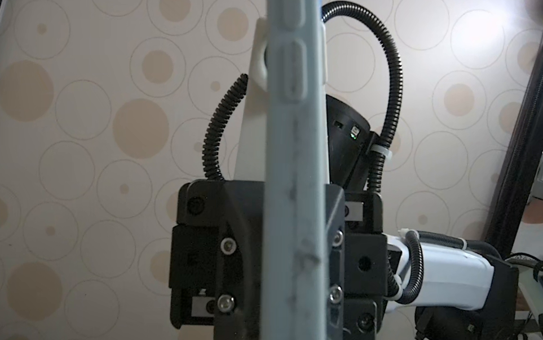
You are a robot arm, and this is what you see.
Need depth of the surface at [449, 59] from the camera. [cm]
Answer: Around 70.7 cm.
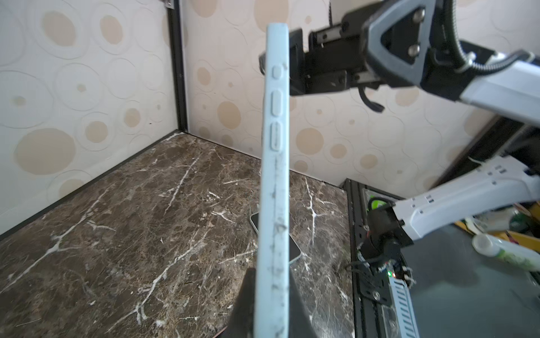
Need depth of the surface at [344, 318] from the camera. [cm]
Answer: Around 37.8 cm.
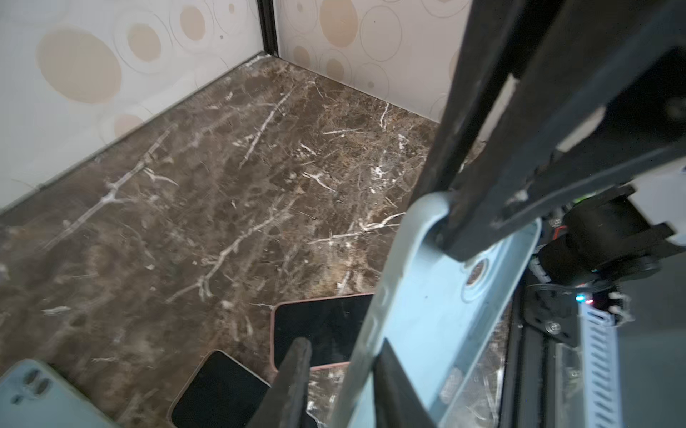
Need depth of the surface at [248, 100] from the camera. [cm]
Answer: Around 54.2 cm.
